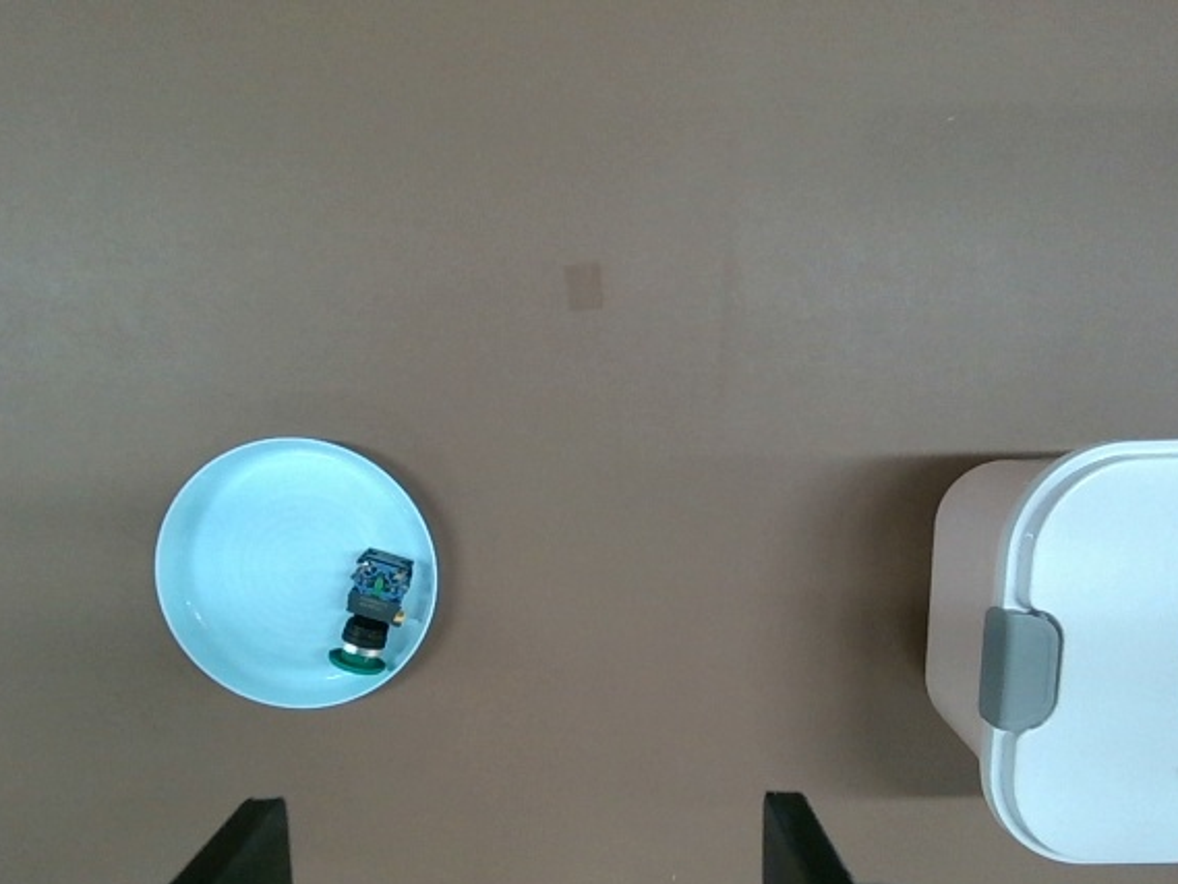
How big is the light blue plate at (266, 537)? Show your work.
Actual size ≈ 18.5 cm
Opposite edges: (156, 573), (435, 573)
Size in pixels = 435 − 156 = 279 px
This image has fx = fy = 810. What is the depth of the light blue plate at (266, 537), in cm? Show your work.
Depth = focal length × actual size ÷ size in pixels = 810 × 18.5 ÷ 279 = 53.7 cm
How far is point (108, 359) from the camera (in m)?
0.520
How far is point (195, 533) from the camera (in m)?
0.536
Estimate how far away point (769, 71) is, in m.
0.509
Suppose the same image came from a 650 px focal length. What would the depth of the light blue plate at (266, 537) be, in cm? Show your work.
Depth = focal length × actual size ÷ size in pixels = 650 × 18.5 ÷ 279 = 43.1 cm
